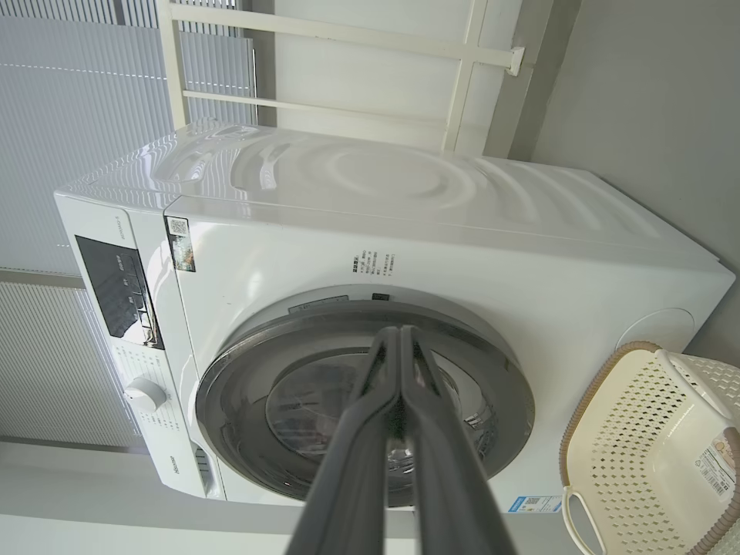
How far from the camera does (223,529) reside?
6.124 ft

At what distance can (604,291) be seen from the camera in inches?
18.15

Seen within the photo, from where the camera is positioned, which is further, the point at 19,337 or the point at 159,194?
the point at 19,337

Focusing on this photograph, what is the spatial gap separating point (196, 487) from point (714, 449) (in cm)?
84.9

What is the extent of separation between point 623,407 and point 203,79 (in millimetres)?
1491

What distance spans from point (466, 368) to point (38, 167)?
172.8 cm

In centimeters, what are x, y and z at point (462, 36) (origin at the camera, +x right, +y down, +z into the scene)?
(29.8, -77.5, 125.1)

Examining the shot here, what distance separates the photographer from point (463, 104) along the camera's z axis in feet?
4.220

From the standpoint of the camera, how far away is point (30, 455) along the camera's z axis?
2175 mm

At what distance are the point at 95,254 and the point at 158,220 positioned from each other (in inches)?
4.42

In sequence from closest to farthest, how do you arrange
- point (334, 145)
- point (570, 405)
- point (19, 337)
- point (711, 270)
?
point (711, 270) < point (570, 405) < point (334, 145) < point (19, 337)

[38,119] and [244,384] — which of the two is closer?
[244,384]

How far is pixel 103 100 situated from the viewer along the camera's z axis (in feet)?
4.333

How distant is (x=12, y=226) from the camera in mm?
1554

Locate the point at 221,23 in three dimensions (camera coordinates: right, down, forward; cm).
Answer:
(-42.9, -73.3, 114.9)

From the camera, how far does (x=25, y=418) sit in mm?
2097

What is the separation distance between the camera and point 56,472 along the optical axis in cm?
209.8

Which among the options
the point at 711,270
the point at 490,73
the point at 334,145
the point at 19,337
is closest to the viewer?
the point at 711,270

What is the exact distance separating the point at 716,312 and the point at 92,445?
9.484 feet

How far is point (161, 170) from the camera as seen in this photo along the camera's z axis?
0.533 meters

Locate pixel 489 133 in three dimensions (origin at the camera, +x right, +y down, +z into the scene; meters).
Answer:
(0.427, -0.514, 1.371)

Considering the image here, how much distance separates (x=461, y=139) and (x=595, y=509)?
1.211 metres

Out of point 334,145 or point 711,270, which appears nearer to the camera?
point 711,270
